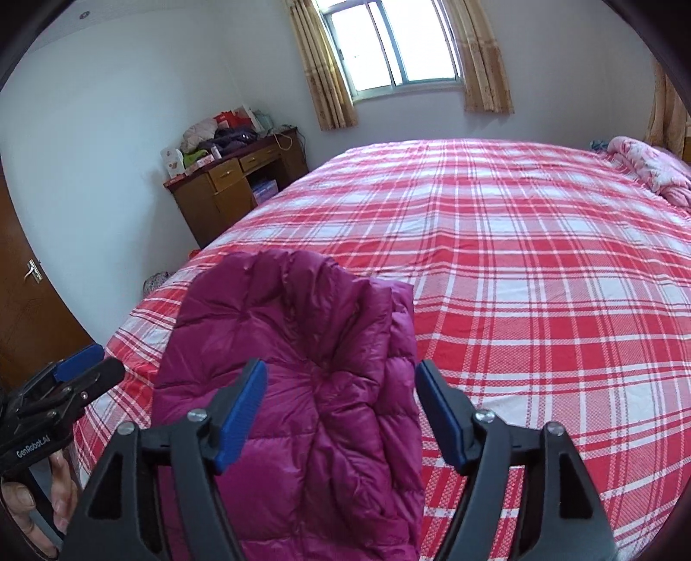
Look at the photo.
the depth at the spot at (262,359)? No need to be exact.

0.19m

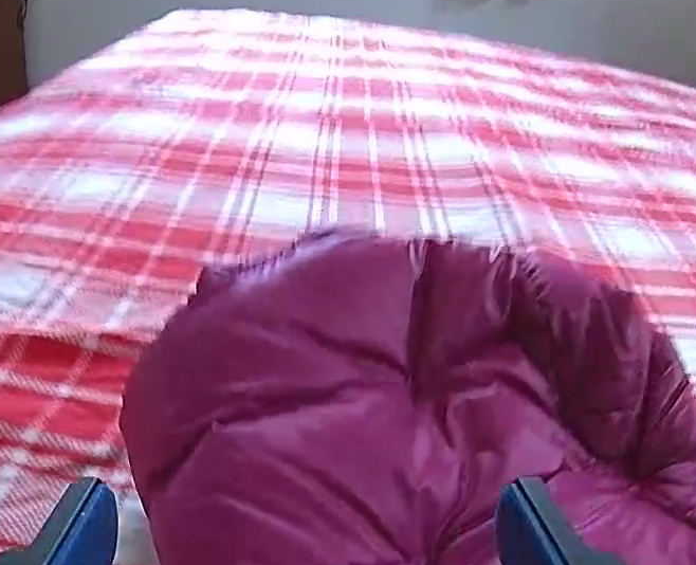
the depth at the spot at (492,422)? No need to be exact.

0.22m

